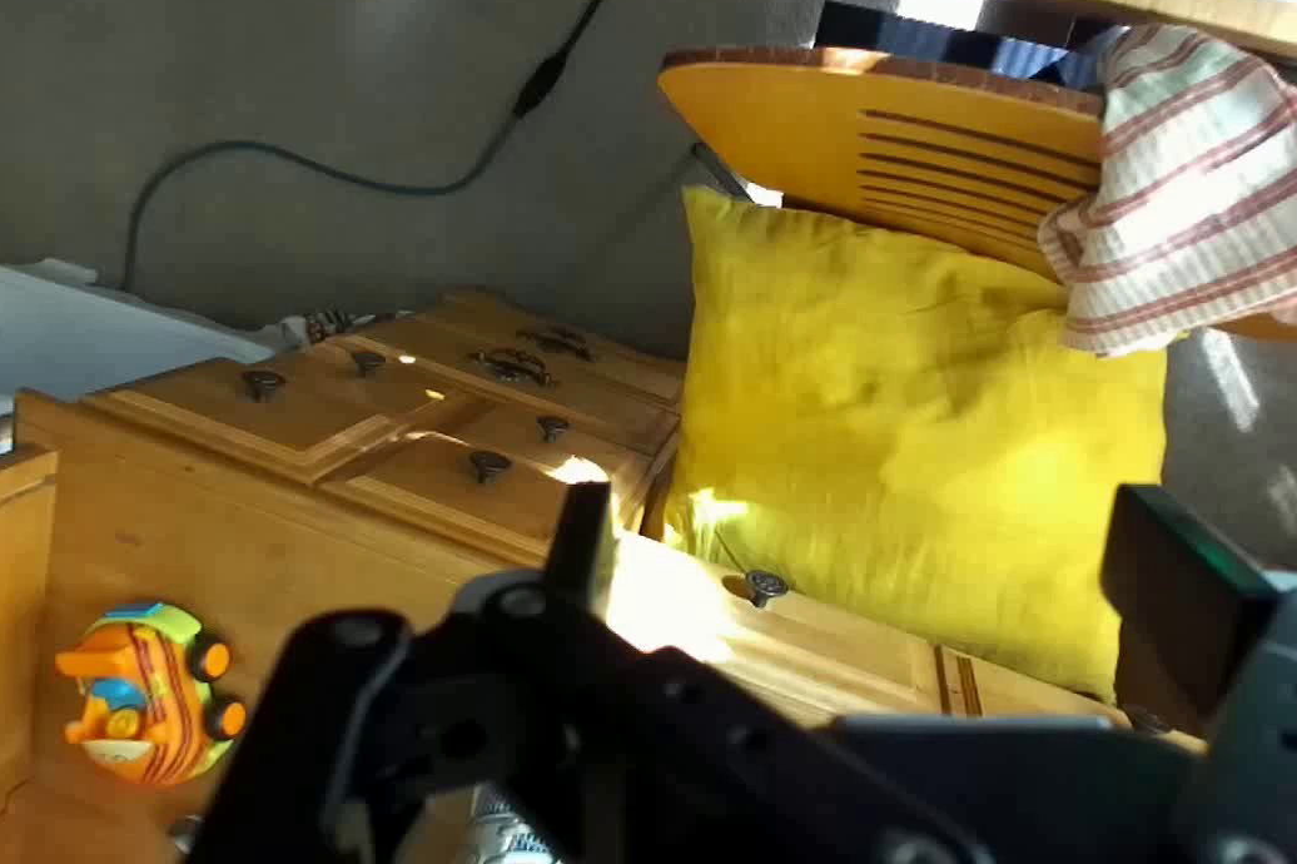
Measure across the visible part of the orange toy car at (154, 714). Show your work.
True size ≈ 11.7 cm
Opposite edges: (139, 604), (164, 786)
Apparent size = √((164 - 139)² + (786 - 604)²) = 184 px
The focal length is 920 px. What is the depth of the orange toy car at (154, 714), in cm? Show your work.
Distance from the camera = focal length · true size / apparent size = 920 · 11.7 / 184 = 58.5 cm
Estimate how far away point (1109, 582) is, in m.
0.159
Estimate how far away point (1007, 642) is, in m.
0.753
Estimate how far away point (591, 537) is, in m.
0.133
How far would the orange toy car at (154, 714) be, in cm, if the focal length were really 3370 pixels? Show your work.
Distance from the camera = focal length · true size / apparent size = 3370 · 11.7 / 184 = 214.3 cm
